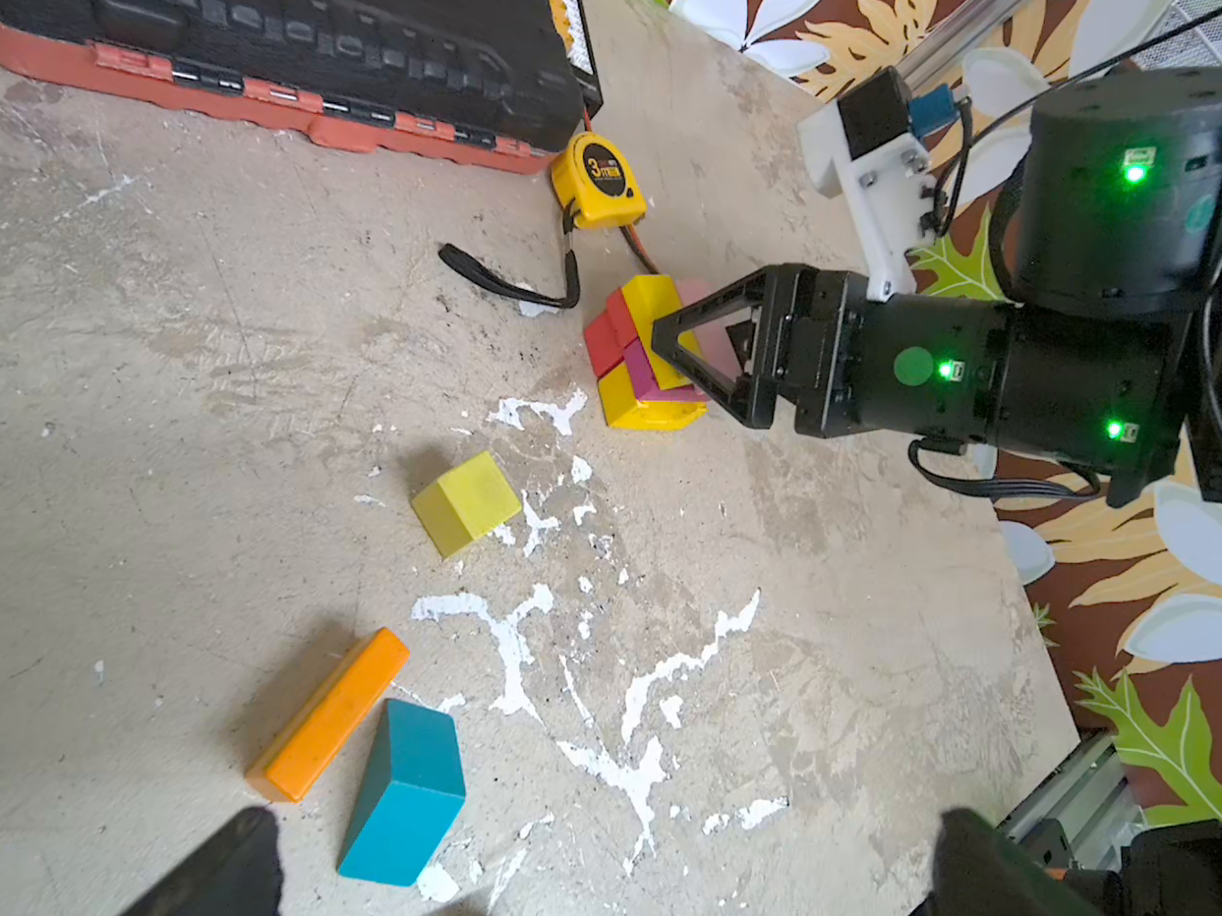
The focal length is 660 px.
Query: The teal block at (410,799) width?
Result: 35 millimeters
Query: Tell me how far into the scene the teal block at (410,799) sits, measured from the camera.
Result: 232 millimeters
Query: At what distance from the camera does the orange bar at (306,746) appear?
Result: 214 millimeters
